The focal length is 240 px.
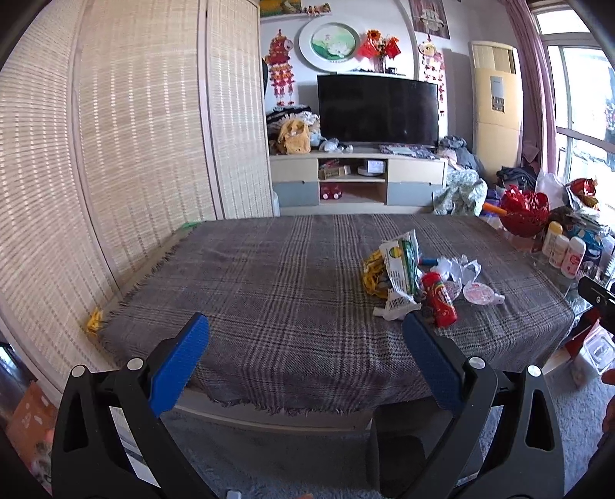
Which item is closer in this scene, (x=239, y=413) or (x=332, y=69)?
(x=239, y=413)

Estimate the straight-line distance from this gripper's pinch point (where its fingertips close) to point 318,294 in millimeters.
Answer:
274

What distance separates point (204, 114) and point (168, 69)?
226mm

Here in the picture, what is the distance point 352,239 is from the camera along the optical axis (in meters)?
0.574

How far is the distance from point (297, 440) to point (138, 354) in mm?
428

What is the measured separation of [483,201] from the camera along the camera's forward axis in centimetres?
135.0

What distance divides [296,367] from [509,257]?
22.47 inches

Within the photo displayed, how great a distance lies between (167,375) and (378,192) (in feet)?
6.129

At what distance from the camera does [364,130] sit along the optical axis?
1.776 metres

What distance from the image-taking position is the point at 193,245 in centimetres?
59.6

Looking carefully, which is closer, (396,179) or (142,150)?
(142,150)

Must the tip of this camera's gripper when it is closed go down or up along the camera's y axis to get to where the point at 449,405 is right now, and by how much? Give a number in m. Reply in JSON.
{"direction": "down", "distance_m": 0.023}

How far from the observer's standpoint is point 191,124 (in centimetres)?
65.3

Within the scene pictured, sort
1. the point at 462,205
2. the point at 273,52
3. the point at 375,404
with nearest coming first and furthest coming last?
the point at 375,404 → the point at 462,205 → the point at 273,52

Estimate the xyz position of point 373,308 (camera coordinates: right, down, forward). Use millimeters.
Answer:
(104, 98, 361)

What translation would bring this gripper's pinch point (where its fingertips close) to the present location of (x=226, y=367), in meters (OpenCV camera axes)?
(-0.110, 0.128, 0.149)

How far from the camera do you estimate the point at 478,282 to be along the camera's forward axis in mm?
383

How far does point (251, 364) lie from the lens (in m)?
0.280

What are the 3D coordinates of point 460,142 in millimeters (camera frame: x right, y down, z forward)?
(1344, -924, 1624)

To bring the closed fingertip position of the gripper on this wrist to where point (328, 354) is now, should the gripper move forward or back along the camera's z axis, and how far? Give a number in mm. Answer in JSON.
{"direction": "forward", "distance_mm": 160}

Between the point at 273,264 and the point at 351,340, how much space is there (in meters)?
0.247

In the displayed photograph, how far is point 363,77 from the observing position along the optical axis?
156.9 centimetres

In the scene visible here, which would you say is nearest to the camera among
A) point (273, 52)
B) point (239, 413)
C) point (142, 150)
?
point (239, 413)

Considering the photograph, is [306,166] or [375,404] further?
[306,166]

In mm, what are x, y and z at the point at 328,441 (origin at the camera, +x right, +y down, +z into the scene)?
(49, 477, 438)

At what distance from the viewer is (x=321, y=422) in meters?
0.440

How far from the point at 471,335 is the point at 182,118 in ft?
3.072
